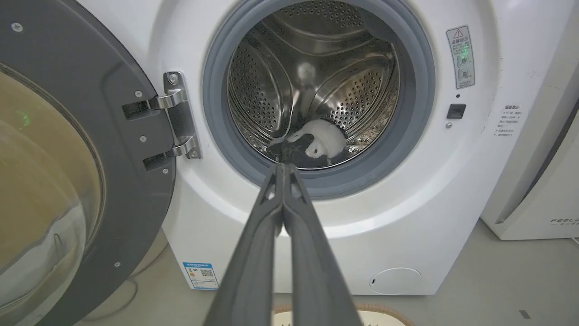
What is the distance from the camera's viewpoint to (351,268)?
0.479 m

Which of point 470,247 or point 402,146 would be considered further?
point 470,247

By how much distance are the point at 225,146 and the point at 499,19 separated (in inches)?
15.97

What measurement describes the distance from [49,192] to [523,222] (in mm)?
1007

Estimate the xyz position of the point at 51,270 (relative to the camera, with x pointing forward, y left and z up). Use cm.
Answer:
(20.7, 23.3, -11.1)

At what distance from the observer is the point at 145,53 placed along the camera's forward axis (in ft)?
0.940

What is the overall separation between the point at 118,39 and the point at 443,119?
1.536ft

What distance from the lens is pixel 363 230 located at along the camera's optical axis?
0.419 metres

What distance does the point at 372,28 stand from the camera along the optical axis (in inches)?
12.12

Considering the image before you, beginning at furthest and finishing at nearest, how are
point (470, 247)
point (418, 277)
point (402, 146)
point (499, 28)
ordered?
point (470, 247)
point (418, 277)
point (402, 146)
point (499, 28)

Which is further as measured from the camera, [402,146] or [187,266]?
[187,266]

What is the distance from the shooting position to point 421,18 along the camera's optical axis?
266 millimetres

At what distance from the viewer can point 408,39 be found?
0.904ft

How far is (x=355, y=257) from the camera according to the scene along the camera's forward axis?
45.8 cm

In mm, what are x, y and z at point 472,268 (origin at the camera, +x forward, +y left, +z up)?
(599, -529, -310)

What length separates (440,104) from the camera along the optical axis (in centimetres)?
31.6

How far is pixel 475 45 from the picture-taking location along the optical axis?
0.274 meters

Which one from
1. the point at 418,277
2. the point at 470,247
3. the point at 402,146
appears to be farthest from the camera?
the point at 470,247

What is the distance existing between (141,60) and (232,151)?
178 mm

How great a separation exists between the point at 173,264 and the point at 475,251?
91.1cm

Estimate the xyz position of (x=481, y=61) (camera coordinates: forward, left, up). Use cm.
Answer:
(28.1, -26.2, 13.0)

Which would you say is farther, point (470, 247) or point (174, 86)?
point (470, 247)

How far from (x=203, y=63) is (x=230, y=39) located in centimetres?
5.4
